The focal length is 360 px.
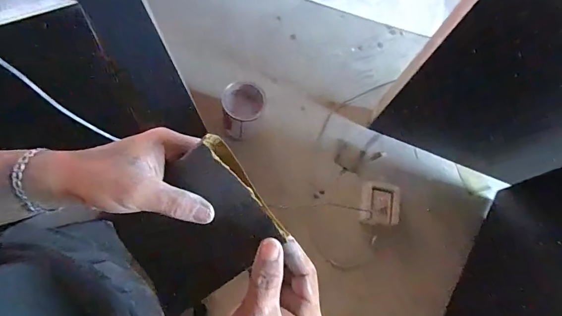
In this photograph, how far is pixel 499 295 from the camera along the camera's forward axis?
3.892 ft

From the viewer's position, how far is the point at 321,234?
4.487 ft

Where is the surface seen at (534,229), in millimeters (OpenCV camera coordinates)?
(851, 240, 1218)

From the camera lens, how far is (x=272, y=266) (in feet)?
0.907

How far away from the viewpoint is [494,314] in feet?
3.788

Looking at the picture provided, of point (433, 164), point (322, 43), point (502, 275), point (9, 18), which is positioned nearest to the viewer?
point (9, 18)

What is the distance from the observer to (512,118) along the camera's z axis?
127.6cm

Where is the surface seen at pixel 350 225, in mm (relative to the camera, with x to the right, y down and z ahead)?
(260, 251, 1359)

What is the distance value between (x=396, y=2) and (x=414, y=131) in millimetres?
895

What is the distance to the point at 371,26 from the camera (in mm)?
1763

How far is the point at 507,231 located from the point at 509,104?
449 mm

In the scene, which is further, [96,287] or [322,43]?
[322,43]

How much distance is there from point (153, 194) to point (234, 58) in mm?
1486

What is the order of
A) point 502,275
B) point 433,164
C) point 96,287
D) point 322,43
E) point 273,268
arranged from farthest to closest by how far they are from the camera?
point 322,43
point 433,164
point 502,275
point 96,287
point 273,268

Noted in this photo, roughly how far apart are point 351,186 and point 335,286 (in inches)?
14.88

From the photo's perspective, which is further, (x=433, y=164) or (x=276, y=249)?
(x=433, y=164)

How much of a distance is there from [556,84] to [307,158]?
86.9cm

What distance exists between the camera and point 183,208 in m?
0.288

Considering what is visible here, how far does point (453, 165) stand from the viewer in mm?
1550

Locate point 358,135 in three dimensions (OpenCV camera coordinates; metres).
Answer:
(0.323, -0.092, 1.516)

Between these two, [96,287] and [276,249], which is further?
[96,287]

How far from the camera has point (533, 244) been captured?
120.0 cm

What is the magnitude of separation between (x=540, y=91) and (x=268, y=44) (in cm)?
108.1
